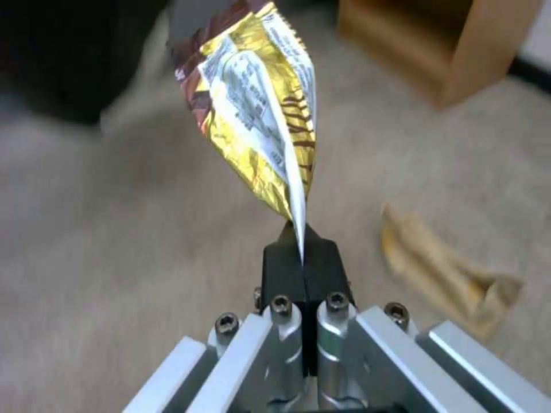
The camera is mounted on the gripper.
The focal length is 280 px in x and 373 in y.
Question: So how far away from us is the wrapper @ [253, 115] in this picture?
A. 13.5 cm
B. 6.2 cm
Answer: A.

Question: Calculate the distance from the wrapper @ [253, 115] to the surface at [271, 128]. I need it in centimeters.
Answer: 1.2 cm.

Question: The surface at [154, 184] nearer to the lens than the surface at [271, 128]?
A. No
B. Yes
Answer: A.

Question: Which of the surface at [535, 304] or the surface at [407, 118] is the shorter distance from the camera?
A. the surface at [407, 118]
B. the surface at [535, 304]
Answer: B.

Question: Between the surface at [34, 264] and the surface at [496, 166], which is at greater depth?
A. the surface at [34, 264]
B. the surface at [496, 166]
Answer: B.

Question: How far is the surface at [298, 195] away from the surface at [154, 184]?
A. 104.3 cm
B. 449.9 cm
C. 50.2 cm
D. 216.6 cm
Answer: C.

